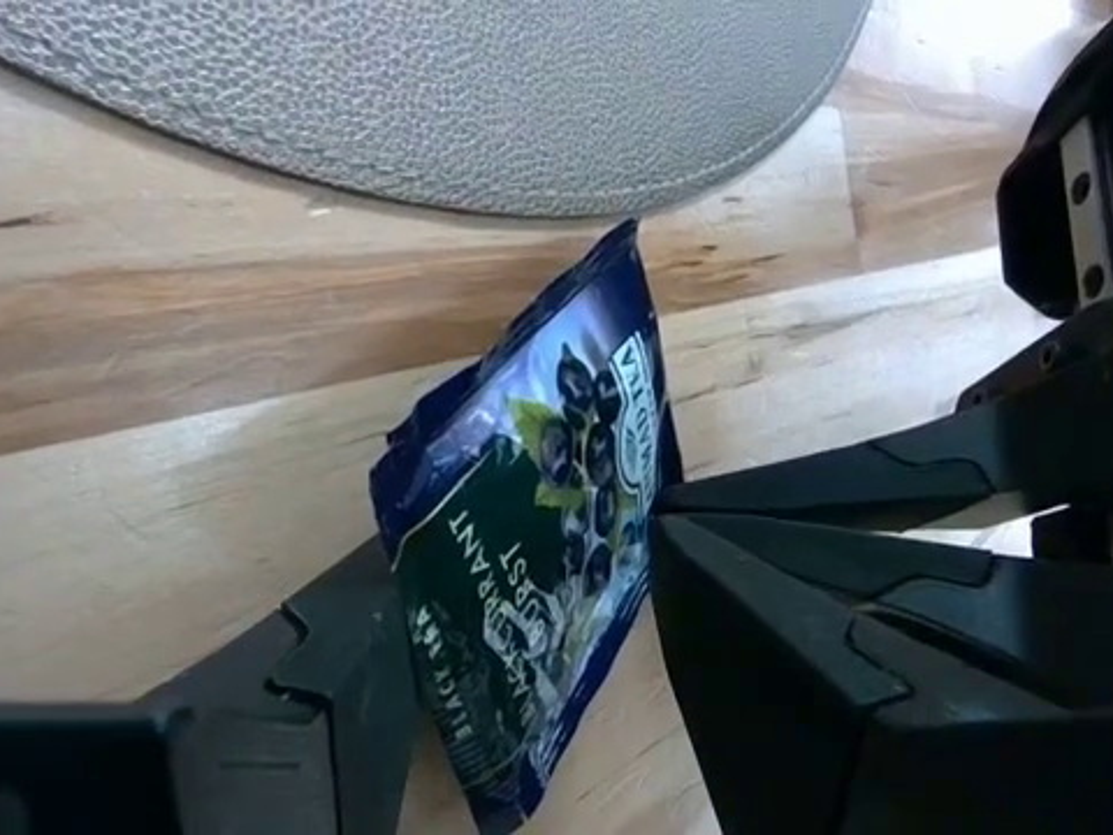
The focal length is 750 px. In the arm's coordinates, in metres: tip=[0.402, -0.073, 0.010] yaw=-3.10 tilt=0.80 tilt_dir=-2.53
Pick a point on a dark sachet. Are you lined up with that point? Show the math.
Dark sachet: at (522, 472)
Going straight down, the gripper lands at: (553, 554)
Gap right in the image ≈ -0.006 m
Gap up in the image ≈ 0.012 m
Image right, in the arm's axes = (cos(yaw), sin(yaw)) = (cos(-3.10), sin(-3.10)) = (-0.999, -0.042)
Image up, in the arm's axes = (-sin(yaw), cos(yaw)) = (0.042, -0.999)
Move = gap right × image right + gap up × image up = -0.006 × (-0.999, -0.042) + 0.012 × (0.042, -0.999) = (0.006, -0.012) m
Goal = tip + move = (0.402, -0.073) + (0.006, -0.012) = (0.408, -0.085) m
Length of the move = √(0.006² + (-0.012)²) = 0.013 m
Lined up (within 0.02 m)? 0.013 < 0.02, so yes
